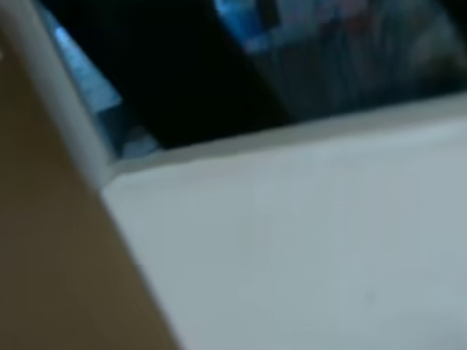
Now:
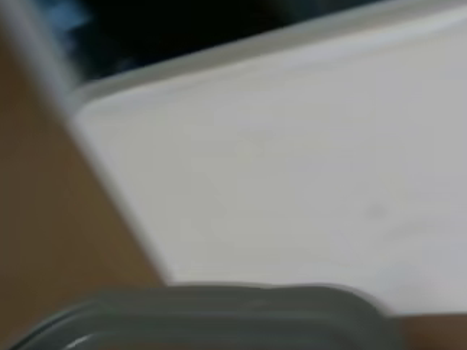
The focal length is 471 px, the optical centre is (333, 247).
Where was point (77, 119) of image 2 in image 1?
[108, 190]
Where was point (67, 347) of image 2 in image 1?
out of view
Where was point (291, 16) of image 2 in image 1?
[297, 116]
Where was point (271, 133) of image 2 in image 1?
[274, 217]
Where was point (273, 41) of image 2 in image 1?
[280, 137]
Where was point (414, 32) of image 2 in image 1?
[403, 140]
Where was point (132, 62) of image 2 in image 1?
[158, 145]
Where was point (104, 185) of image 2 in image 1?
[124, 251]
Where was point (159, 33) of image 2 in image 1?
[183, 123]
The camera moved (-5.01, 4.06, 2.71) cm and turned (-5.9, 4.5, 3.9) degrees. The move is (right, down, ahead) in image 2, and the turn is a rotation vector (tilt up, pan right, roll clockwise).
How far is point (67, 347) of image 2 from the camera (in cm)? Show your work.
In image 1: out of view, so can't triangulate
Depth by eye ≈ 37.1 cm
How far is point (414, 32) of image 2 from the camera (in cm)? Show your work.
In image 1: (403, 140)
Lens distortion: small
Without the rotation = (403, 140) rotated by (5.9, -4.5, -3.9) degrees = (358, 85)
Shift in x = 358 − 414 = -56 px
Pixels from centre = 358 − 333 = 25 px
Depth = (focal length × move right − pixels from centre × move ahead) / shift = (471 × (-5.01) − 25 × 2.71) / (-56) = (-2359.71 − 67.75) / (-56) = -2427.46 / (-56) = 43.3 cm
